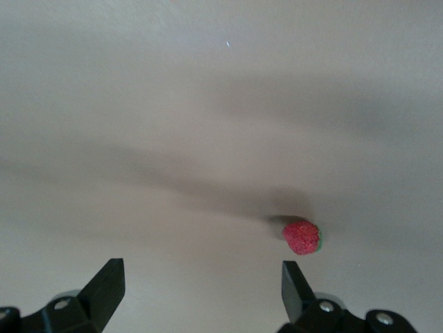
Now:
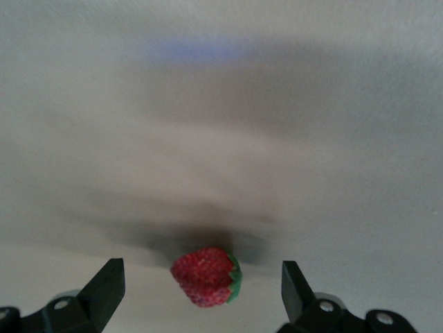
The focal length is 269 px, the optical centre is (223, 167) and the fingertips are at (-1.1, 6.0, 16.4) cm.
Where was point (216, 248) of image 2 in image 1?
[306, 220]
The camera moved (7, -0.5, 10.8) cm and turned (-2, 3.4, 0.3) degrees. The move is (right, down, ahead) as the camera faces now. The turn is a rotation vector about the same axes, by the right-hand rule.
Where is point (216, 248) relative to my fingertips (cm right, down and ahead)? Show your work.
Same point in image 1: (306, 220)
Lens distortion: small
Without the rotation = (306, 220) rotated by (2, -3.4, -0.3) degrees = (289, 209)
Disparity in x = 289 - 216 = 73 px
Pixels from centre = 289 - 223 = 66 px
Depth = (focal length * move right - pixels from centre * move ahead) / disparity = (269 * 7 - 66 * 10.8) / 73 = (1883 - 712.8) / 73 = 1170.2 / 73 = 16.0 cm
Right of the camera = (x - centre x) * depth / focal length = (216 - 223) * 16.0 / 269 = -0.4 cm
Down from the camera = (y - centre y) * depth / focal length = (248 - 167) * 16.0 / 269 = 4.8 cm
Offset = (right, down, depth) - fingertips = (-0.4, 4.8, 16.0) - (-1.1, 6.0, 16.4) = (0.7, -1.2, -0.4) cm
Would closing now pinch that exact spot? maybe
